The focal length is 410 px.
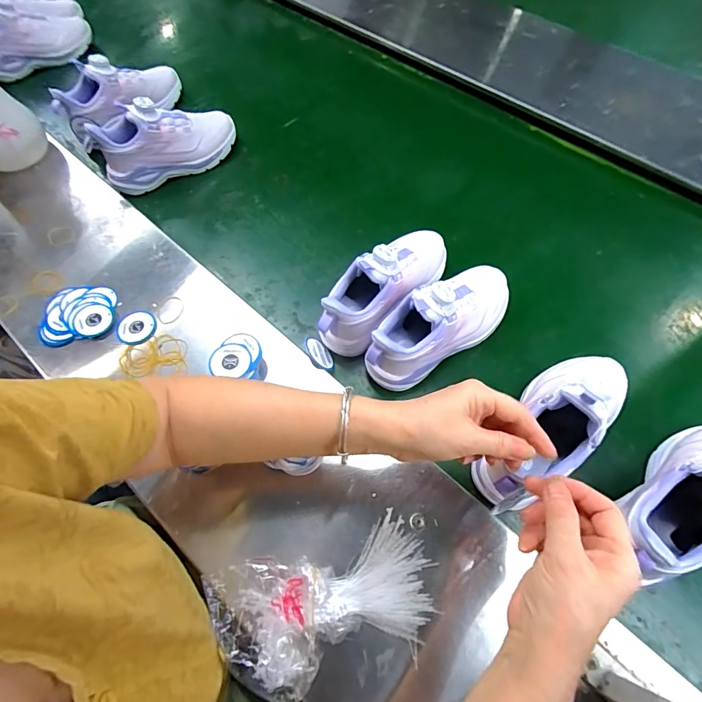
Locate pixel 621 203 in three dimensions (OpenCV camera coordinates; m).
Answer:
(0.412, -0.224, 0.629)

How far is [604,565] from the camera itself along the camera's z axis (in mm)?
272

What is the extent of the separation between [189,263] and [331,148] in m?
0.34

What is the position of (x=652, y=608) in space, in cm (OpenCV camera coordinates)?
(29.7, 25.3, 40.6)

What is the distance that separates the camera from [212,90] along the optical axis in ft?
2.57

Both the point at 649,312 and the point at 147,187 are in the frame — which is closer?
the point at 649,312

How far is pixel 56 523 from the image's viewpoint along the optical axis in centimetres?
24.0

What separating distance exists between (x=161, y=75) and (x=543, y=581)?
3.002 ft

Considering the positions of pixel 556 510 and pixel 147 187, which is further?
pixel 147 187

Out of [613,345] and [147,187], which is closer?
[613,345]

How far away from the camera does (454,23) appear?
32.25 inches

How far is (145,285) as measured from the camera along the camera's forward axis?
0.56 meters

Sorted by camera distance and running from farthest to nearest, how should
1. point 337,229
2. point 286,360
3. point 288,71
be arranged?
point 288,71 → point 337,229 → point 286,360

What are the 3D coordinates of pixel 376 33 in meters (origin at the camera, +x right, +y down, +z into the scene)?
(0.052, -0.651, 0.846)

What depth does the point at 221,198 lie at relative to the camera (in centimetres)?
67.1

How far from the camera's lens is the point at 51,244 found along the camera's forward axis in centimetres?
59.1

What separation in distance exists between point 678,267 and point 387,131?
19.98 inches

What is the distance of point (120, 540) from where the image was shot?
28.7 cm

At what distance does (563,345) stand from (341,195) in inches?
16.00

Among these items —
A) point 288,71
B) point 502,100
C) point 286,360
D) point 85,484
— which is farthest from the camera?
point 288,71

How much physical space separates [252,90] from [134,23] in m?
0.34

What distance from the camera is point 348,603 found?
0.38 m

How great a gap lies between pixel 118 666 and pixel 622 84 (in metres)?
1.00
